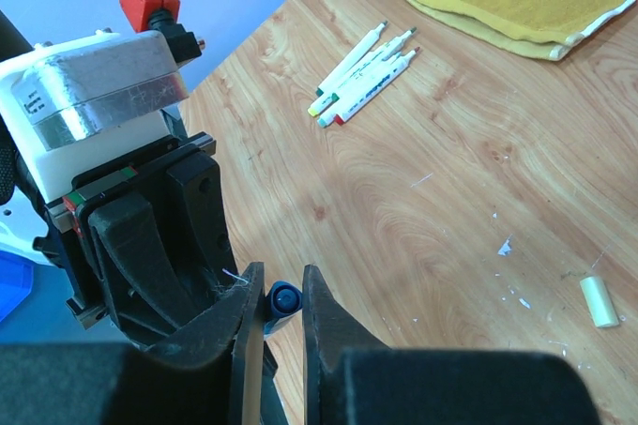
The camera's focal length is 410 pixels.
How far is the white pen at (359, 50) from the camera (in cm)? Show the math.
True size ≈ 10.4 cm
Endpoints: (317, 93), (387, 23)
Size in the image = √((387 - 317)² + (93 - 23)²) = 99 px
Depth = focal length × true size / size in the image = 410 × 10.4 / 99 = 43.1 cm
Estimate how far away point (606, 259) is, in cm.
25.7
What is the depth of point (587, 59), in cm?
30.6
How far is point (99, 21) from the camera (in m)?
0.548
